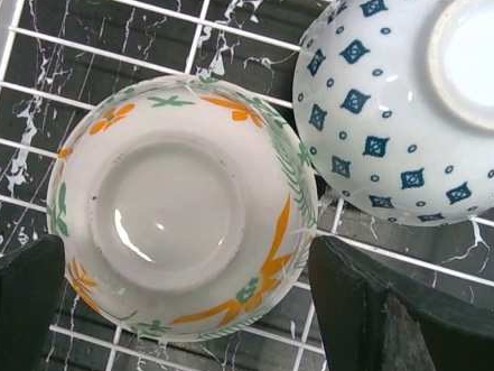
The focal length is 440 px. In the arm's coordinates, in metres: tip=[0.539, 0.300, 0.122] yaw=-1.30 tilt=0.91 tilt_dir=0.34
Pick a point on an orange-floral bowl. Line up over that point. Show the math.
Orange-floral bowl: pixel (183, 205)
Going straight down, the gripper lands at: (186, 243)
Error right in the picture ≈ -0.001 m
Error up in the picture ≈ 0.013 m
Picture right, in the arm's axes = (cos(yaw), sin(yaw)) = (cos(-1.30), sin(-1.30)) = (0.267, -0.964)
Picture up, in the arm's axes = (-sin(yaw), cos(yaw)) = (0.964, 0.267)
Move = error right · picture right + error up · picture up = -0.001 · (0.267, -0.964) + 0.013 · (0.964, 0.267) = (0.012, 0.004) m
New position = tip + move = (0.539, 0.300) + (0.012, 0.004) = (0.551, 0.304) m
Length of the move = √(0.012² + 0.004²) = 0.013 m
Lined up before the move (within 0.02 m)? 0.013 < 0.02, so yes
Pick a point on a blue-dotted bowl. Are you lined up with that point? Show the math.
Blue-dotted bowl: pixel (431, 71)
Going straight down, the gripper lands at: (186, 243)
Error right in the picture ≈ 0.081 m
Error up in the picture ≈ 0.057 m
Picture right, in the arm's axes = (cos(yaw), sin(yaw)) = (cos(-1.30), sin(-1.30)) = (0.267, -0.964)
Picture up, in the arm's axes = (-sin(yaw), cos(yaw)) = (0.964, 0.267)
Move = error right · picture right + error up · picture up = 0.081 · (0.267, -0.964) + 0.057 · (0.964, 0.267) = (0.077, -0.063) m
New position = tip + move = (0.539, 0.300) + (0.077, -0.063) = (0.616, 0.237) m
Length of the move = √(0.077² + (-0.063)²) = 0.099 m
Lined up (within 0.02 m)? 0.099 ≥ 0.02, so no
